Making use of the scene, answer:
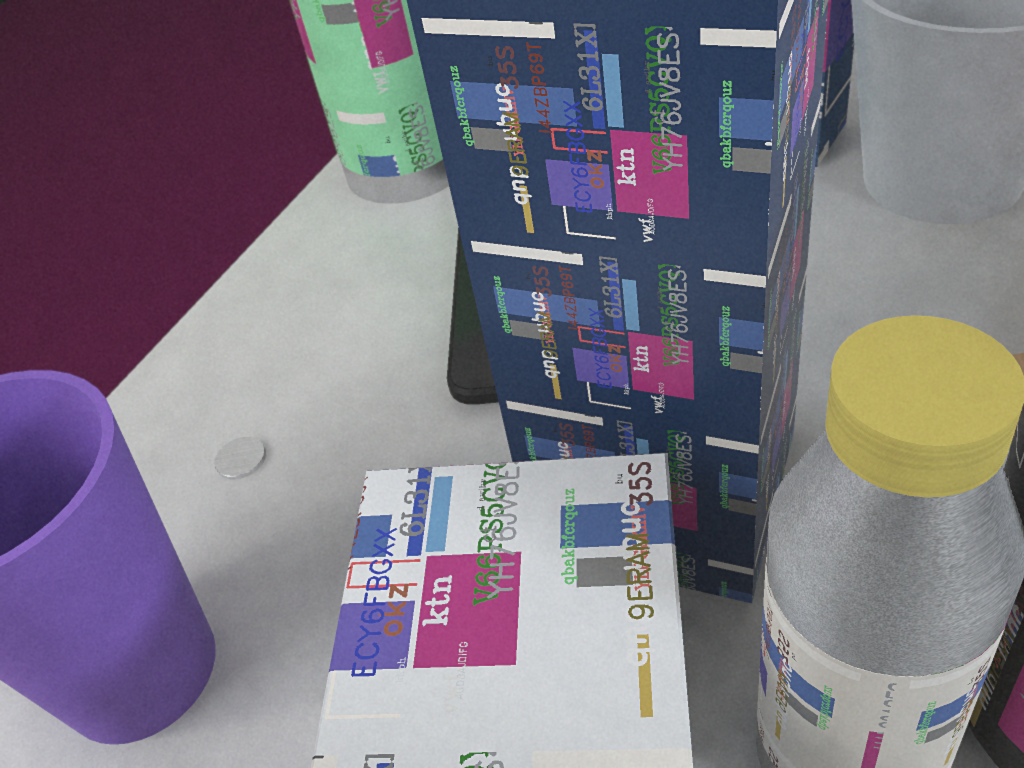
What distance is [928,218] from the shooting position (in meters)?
0.405

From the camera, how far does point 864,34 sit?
1.211 feet

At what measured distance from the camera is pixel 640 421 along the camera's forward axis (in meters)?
0.257

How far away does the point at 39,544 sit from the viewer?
0.740 ft

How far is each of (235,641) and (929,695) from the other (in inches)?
8.20

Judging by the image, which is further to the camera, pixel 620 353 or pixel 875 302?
pixel 875 302

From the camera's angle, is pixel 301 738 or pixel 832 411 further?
pixel 301 738

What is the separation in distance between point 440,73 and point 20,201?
2119 millimetres

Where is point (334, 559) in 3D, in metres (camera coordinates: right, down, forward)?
(-0.059, 0.058, 0.333)

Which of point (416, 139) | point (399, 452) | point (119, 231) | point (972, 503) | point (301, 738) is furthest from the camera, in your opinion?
point (119, 231)

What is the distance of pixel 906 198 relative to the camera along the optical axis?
403mm

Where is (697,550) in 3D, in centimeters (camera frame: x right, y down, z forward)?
(5.3, 4.8, 28.9)

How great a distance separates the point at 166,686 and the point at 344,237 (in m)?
0.231

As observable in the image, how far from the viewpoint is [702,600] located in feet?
0.992

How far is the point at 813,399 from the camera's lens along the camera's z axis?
0.351m

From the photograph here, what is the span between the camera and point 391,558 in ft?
0.775

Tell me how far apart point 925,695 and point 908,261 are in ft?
0.778

